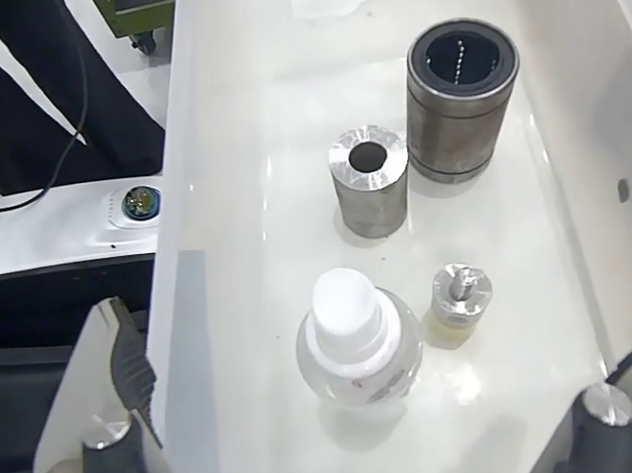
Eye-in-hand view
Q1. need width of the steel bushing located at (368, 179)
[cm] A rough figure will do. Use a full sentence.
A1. The width of the steel bushing located at (368, 179) is 3 centimetres.

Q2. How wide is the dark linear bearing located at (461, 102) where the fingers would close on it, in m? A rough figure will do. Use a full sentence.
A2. The true width of the dark linear bearing located at (461, 102) is 0.05 metres.

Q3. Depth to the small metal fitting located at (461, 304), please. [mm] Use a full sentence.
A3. Seen from the camera, the small metal fitting located at (461, 304) lies at a depth of 189 millimetres.

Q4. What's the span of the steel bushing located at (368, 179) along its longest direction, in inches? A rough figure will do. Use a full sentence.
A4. The longest visible dimension of the steel bushing located at (368, 179) is 2 inches.

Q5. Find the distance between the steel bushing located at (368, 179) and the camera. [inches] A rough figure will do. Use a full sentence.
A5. Measured from the camera, the steel bushing located at (368, 179) is 8 inches away.

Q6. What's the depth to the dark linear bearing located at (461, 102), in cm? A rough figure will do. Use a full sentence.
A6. The distance between the lens and the dark linear bearing located at (461, 102) is 20 centimetres.

